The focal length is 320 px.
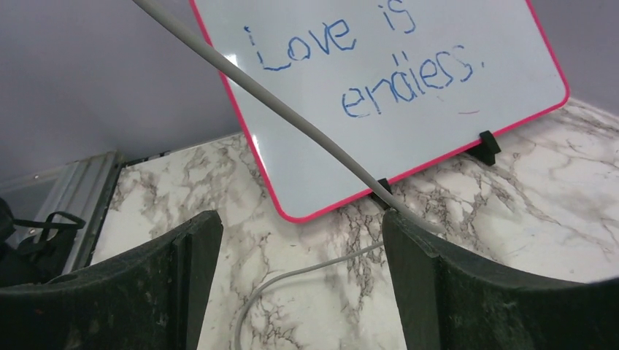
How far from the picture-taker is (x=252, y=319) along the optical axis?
296 mm

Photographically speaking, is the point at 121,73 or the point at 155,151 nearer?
the point at 121,73

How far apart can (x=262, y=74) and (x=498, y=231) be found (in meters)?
0.304

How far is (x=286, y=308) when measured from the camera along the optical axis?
0.978 feet

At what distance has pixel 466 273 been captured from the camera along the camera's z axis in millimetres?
74

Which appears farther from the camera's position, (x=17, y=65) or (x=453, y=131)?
(x=17, y=65)

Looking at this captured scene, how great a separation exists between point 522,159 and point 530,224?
0.110 meters

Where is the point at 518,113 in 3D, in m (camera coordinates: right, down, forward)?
(0.268, -0.082, 0.405)

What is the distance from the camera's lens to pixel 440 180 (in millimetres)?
392

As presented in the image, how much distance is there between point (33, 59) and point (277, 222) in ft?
1.470

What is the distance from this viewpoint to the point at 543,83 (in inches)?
16.39

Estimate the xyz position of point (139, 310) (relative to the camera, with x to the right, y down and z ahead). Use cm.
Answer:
(-4.4, 3.4, 8.1)

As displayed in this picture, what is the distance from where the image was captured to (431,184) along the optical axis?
0.390 m

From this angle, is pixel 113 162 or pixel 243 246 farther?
pixel 113 162

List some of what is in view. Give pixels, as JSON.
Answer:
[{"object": "cable", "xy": [292, 117]}]

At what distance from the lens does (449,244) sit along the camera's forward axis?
3.91 inches

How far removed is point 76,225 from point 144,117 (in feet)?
0.725

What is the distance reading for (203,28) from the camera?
1.157 ft
